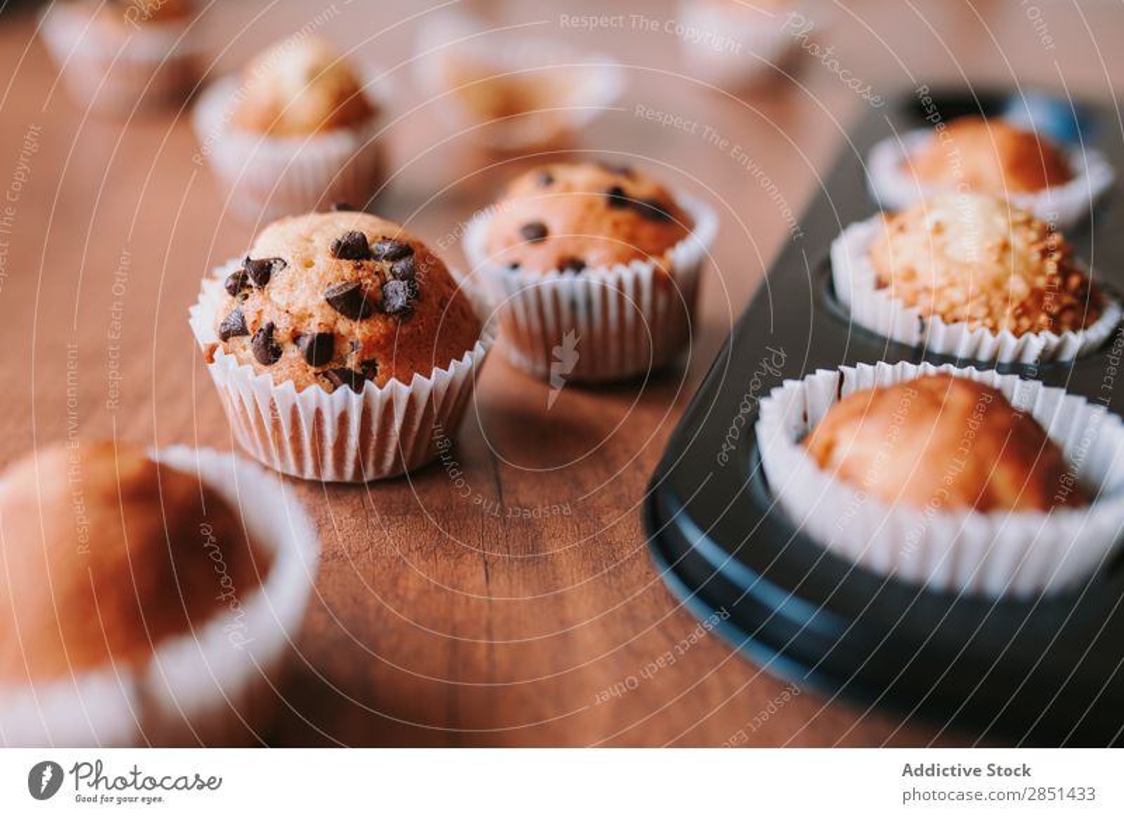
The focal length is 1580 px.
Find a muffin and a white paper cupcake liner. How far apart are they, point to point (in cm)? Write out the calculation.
Muffin: at (340, 346), depth ≈ 36.1 cm
White paper cupcake liner: at (342, 412), depth ≈ 36.4 cm
Offset in the image plane ≈ 1.5 cm
Depth offset = 36.4 - 36.1 = 0.3 cm
Straight-line distance = √(offset in the image plane² + depth offset²) = √(1.5² + 0.3²) = 1.5 cm
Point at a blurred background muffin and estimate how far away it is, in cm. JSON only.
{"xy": [972, 282], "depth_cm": 38.9}
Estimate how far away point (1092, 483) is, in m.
0.339
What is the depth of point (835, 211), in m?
0.462
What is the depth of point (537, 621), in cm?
34.9
